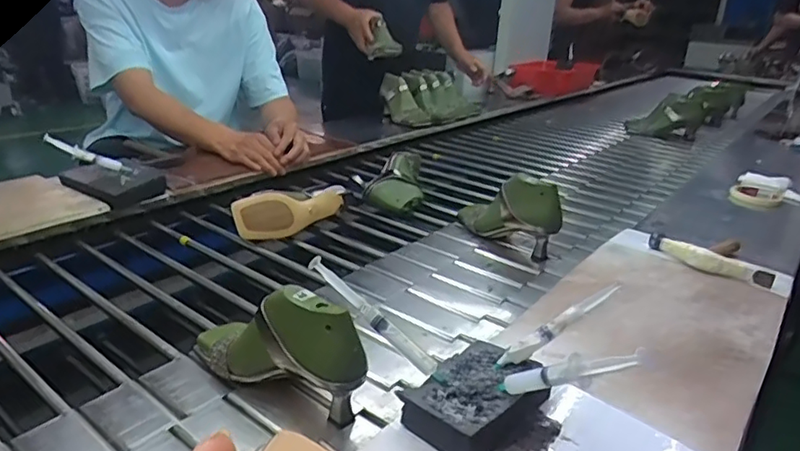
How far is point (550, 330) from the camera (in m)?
0.547
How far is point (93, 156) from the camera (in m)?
1.052
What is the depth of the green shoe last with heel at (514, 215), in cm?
102.0
